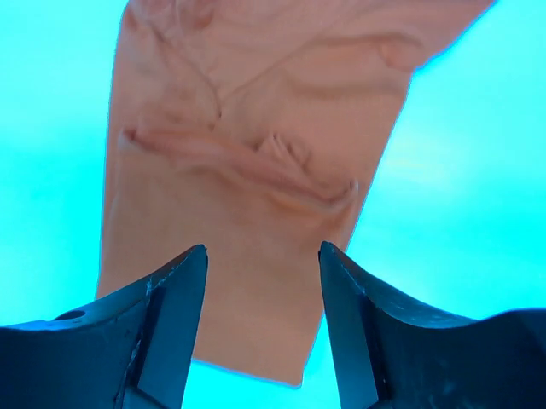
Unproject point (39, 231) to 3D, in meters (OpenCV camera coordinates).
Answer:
(-0.189, 0.020, 0.269)

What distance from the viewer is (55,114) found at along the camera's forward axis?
0.251 meters

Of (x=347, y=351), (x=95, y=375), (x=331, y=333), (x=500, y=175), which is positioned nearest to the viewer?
(x=95, y=375)

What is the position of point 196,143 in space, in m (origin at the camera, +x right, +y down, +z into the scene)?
(-0.056, -0.046, 0.243)

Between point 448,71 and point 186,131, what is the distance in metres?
0.185

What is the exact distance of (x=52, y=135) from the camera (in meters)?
0.254

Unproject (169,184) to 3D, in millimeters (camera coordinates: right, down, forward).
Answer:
(-79, -17, 252)

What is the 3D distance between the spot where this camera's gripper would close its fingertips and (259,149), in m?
0.109

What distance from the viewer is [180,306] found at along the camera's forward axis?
107 mm

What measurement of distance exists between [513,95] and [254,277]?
22.0 cm

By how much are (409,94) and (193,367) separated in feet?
0.876

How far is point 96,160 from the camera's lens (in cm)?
25.5

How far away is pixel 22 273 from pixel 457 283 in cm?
34.6

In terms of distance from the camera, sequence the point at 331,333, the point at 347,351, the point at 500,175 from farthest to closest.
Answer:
the point at 500,175 > the point at 331,333 > the point at 347,351

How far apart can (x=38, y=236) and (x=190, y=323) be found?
0.726 feet

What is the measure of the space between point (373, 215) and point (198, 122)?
143 mm

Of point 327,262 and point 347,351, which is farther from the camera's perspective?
point 327,262

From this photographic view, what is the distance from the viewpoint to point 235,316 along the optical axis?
266mm

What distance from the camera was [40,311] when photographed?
28.2 centimetres

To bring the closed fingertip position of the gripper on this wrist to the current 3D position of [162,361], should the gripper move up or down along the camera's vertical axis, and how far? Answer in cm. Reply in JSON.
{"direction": "down", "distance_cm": 2.3}

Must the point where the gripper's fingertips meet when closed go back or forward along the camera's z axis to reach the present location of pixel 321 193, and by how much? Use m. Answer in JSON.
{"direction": "forward", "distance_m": 0.092}

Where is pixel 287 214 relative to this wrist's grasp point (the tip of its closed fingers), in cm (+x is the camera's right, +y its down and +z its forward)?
(1.4, -1.4, 9.7)

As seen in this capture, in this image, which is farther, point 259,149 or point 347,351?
point 259,149

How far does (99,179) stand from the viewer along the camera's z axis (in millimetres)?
257

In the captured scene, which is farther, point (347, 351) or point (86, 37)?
point (86, 37)

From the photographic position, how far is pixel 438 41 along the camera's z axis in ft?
0.720

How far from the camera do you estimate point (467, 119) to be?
8.98 inches
